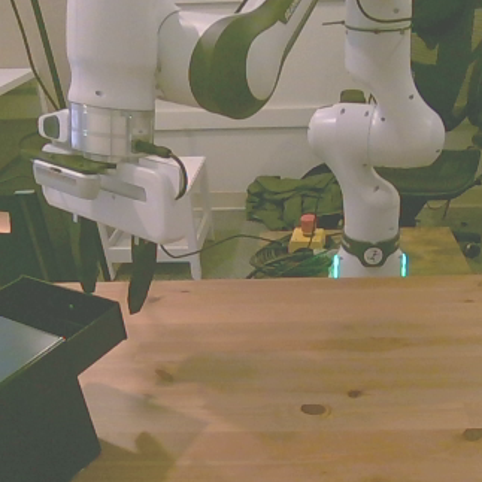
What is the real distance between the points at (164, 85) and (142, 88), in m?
0.049
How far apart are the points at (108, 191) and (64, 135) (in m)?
0.069
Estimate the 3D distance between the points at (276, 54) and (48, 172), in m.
0.286
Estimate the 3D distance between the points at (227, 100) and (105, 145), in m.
0.130
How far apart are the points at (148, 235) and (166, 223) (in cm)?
3.0
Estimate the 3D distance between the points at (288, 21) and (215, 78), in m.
0.118
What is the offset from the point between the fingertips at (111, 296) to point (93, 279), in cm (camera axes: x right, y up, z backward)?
-2.8, 2.1, -2.2
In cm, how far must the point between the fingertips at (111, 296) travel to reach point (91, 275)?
4.2
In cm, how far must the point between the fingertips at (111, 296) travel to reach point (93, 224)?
8.6
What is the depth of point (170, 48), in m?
0.593
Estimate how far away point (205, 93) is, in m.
0.591
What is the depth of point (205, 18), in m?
0.585
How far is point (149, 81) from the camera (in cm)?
58.8
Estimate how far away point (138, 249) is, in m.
0.628
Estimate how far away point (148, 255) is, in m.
0.635
